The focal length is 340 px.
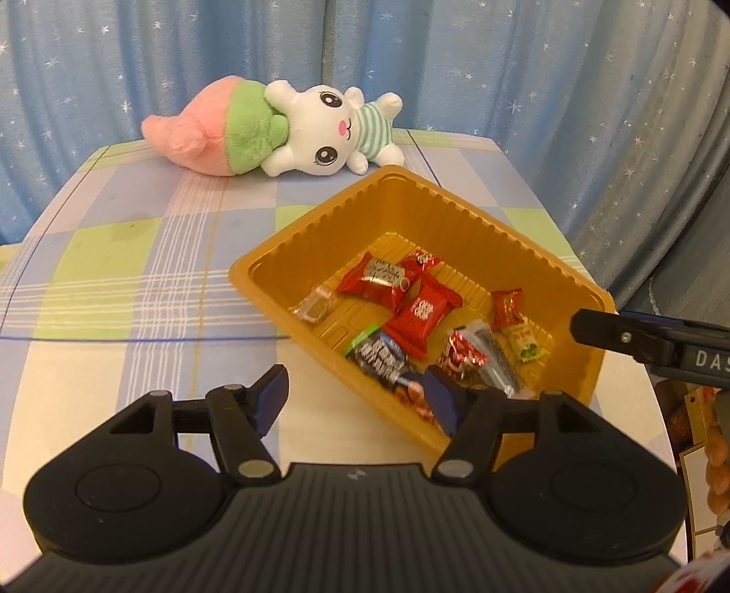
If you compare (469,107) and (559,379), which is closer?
(559,379)

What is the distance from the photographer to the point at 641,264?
0.928m

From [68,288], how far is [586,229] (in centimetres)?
137.7

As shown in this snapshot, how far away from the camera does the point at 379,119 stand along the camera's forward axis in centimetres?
42.5

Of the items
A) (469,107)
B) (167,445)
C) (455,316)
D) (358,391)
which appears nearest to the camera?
(167,445)

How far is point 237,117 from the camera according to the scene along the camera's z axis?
13.62 inches

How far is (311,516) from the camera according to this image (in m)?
0.048

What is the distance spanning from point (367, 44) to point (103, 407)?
66.4 centimetres

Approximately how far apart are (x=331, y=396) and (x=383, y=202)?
0.200 metres

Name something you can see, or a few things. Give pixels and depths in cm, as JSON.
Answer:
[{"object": "golden plastic tray", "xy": [319, 219], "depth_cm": 28.6}, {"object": "red wafer pack", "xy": [422, 315], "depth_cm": 27.3}, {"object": "white bunny plush", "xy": [315, 132], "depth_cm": 38.3}, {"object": "small red candy", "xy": [506, 308], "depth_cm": 29.3}, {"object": "yellow-green candy", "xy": [522, 340], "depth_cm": 28.2}]

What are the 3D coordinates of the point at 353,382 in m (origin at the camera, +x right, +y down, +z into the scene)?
(-0.002, 0.055, 0.198)

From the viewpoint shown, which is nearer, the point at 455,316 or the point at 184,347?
the point at 184,347

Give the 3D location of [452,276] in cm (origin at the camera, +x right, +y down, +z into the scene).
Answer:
(9.8, -1.4, 33.8)

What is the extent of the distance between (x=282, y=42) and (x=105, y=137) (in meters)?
0.438

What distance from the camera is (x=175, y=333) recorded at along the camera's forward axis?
0.277 m

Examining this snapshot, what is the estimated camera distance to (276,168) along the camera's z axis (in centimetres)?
40.9

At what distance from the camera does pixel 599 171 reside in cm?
63.3

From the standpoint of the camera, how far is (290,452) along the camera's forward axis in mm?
226
